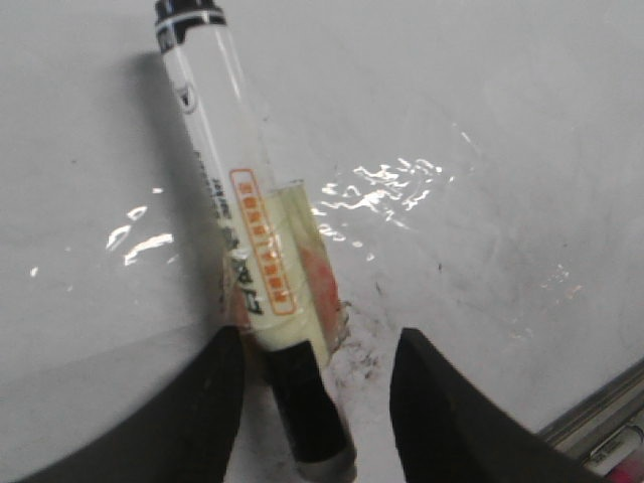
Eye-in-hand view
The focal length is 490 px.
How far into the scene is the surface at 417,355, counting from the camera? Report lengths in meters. That's 0.098 m.
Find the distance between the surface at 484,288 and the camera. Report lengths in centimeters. Estimated at 18.7 cm.
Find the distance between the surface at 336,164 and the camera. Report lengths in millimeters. The surface at 336,164 sits about 150 mm away.
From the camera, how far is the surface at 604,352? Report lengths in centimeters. The depth is 23.3 cm.
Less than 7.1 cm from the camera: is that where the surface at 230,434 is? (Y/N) N.
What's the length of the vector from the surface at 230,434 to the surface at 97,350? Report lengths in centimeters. Somewhere around 3.9 cm.
